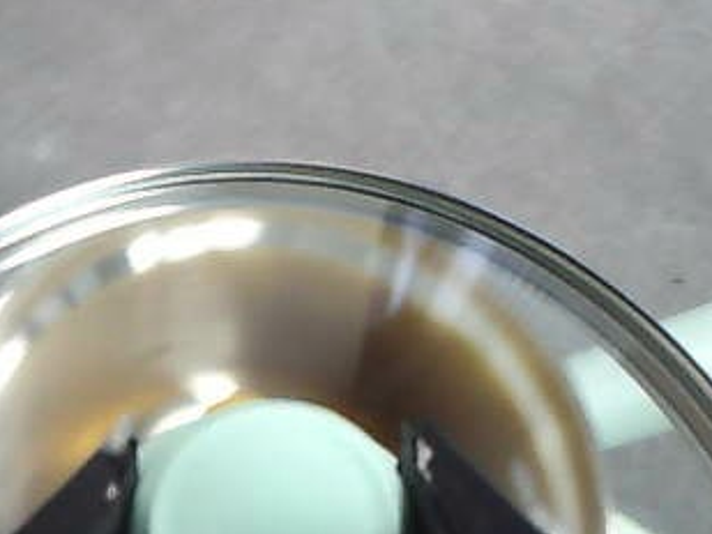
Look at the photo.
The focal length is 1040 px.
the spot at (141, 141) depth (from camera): 0.461 metres
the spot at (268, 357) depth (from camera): 0.179 metres
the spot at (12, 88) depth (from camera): 0.465 metres
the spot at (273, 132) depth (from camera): 0.478 metres
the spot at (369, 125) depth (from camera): 0.490 metres
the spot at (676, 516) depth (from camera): 0.404 metres
